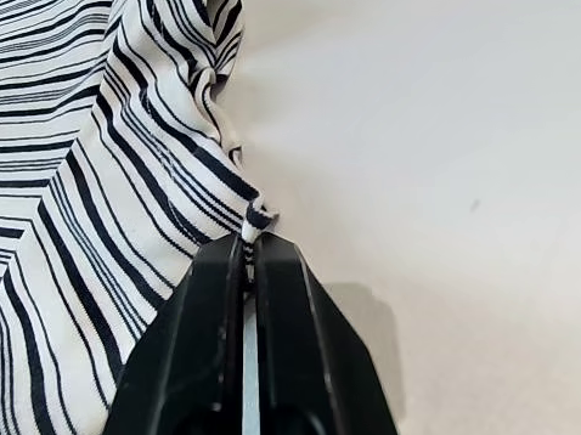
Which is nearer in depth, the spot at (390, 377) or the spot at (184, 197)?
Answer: the spot at (390, 377)
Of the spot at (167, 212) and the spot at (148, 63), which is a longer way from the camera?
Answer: the spot at (148, 63)
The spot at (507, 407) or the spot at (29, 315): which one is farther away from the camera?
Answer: the spot at (29, 315)
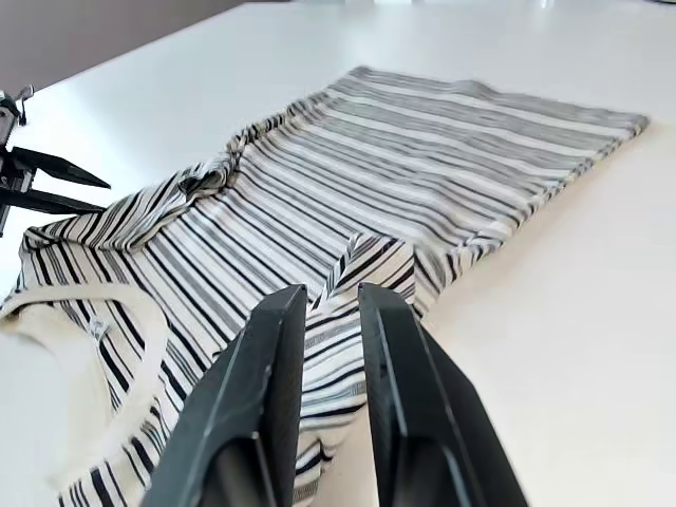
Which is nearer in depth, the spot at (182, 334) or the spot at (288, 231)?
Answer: the spot at (182, 334)
